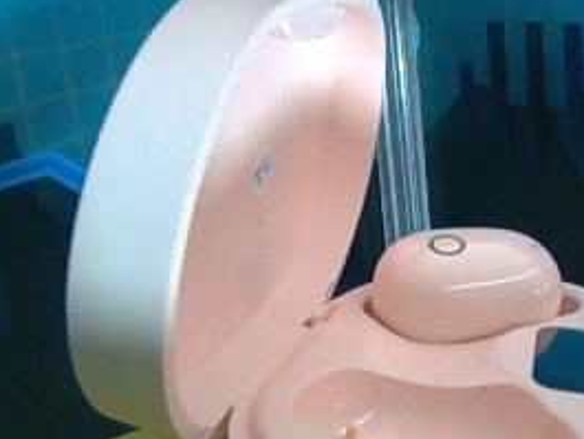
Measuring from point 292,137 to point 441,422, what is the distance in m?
0.032

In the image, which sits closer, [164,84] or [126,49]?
[164,84]

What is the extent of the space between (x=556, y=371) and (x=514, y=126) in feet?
2.660

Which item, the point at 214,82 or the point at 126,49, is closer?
the point at 214,82

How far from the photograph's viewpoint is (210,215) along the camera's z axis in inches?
2.92

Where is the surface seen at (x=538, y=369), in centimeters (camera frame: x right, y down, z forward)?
(2.2, 1.3, 7.5)

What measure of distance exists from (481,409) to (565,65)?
77.3 centimetres

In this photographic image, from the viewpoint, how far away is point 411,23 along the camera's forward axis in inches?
35.24

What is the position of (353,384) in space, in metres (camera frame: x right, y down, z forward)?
(0.005, 0.014, 0.075)

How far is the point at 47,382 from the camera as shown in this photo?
2.342 feet

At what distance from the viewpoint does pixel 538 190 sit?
0.857 meters

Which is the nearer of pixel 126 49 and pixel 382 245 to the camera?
pixel 126 49

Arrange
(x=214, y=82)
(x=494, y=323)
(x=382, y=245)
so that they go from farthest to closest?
(x=382, y=245) → (x=494, y=323) → (x=214, y=82)

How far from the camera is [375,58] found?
3.83 inches

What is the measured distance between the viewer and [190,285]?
71mm

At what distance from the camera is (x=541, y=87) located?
0.814 meters

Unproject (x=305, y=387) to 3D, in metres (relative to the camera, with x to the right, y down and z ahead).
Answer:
(0.001, 0.014, 0.073)

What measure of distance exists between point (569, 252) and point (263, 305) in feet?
2.695

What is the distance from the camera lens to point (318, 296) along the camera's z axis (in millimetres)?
95

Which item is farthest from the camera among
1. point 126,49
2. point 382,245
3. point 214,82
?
point 382,245

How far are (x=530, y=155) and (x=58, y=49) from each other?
455mm

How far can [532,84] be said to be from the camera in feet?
2.693
